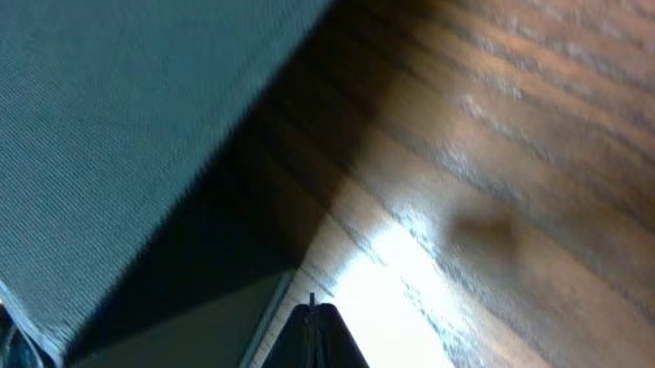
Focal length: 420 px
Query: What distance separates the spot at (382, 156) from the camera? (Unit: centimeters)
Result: 12.8 cm
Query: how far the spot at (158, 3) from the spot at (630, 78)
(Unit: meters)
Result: 0.109 m
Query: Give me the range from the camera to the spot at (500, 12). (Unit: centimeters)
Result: 11.0 cm
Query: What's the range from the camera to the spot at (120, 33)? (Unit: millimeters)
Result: 93 mm
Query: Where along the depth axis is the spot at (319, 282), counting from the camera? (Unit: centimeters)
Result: 14.2 cm
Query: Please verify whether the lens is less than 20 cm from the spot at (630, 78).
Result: yes
